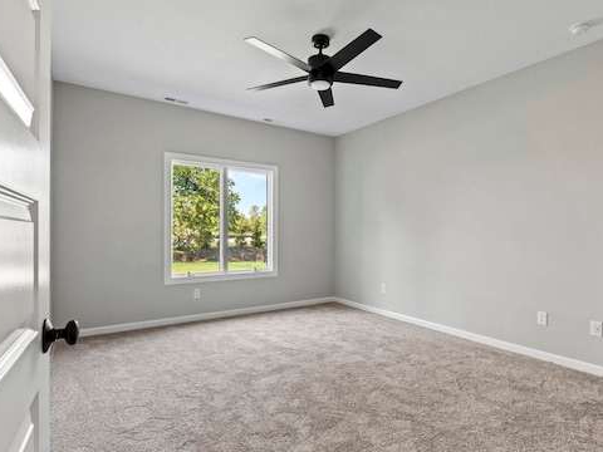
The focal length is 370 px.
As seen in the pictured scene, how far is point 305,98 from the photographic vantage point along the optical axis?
172 inches

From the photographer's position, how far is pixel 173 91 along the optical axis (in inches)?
168

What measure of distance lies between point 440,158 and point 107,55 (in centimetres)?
360

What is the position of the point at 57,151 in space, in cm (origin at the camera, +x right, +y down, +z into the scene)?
(-258, -79, 410)

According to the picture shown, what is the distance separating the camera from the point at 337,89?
412cm

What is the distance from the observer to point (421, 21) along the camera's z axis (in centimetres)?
278

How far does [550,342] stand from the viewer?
3.21 metres

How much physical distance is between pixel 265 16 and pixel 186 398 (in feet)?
9.33

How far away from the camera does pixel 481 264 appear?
3829 millimetres

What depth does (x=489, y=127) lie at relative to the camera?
377 centimetres

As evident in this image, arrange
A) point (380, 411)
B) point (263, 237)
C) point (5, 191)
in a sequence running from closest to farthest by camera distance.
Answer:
point (5, 191) < point (380, 411) < point (263, 237)

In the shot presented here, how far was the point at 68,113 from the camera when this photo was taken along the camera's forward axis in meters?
4.16

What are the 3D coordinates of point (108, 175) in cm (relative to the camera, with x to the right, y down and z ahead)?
(-219, -58, 438)

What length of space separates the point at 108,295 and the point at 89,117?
2.01 m

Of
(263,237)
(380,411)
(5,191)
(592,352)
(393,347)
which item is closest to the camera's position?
(5,191)

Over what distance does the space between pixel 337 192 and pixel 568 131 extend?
339 cm

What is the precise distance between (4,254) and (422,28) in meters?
3.13

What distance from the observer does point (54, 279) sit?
161 inches

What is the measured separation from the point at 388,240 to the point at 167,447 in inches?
144

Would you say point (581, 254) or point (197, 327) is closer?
point (581, 254)

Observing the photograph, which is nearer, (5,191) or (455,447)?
(5,191)

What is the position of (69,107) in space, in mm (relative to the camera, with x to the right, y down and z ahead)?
(-2490, -1282, 4168)

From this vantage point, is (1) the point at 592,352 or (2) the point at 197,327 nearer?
(1) the point at 592,352
